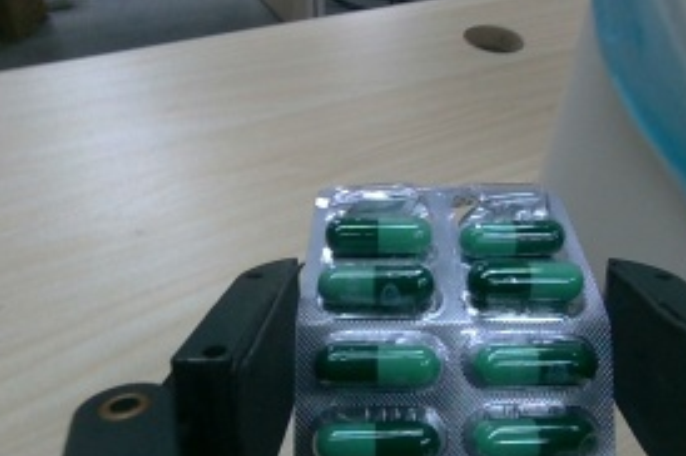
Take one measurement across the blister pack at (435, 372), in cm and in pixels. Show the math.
Physical size ≈ 5.1 cm
Endpoints: (296, 372), (612, 372)
Size in the image = 612 - 296 = 316 px
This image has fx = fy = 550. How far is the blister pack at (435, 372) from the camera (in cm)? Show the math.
Depth = focal length × physical size / size in the image = 550 × 5.1 / 316 = 8.9 cm
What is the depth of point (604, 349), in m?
0.089
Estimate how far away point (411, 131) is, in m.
0.336
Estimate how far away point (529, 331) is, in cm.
9.1
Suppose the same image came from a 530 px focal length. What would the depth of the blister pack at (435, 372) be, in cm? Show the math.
Depth = focal length × physical size / size in the image = 530 × 5.1 / 316 = 8.6 cm
